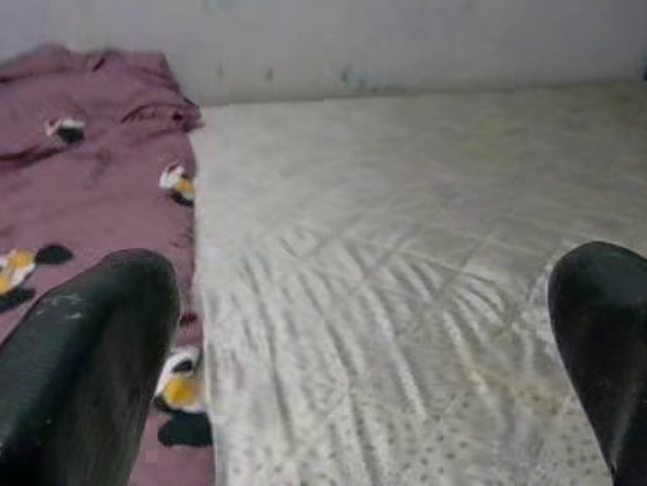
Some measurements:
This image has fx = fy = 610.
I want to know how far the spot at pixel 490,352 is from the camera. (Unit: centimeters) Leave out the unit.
66.3
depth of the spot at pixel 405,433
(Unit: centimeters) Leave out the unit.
56.3
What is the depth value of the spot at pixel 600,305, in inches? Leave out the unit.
3.3
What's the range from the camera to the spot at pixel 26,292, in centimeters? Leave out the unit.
71.5
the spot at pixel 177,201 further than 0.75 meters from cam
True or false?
True
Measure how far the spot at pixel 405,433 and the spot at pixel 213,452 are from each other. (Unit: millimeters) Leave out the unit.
177
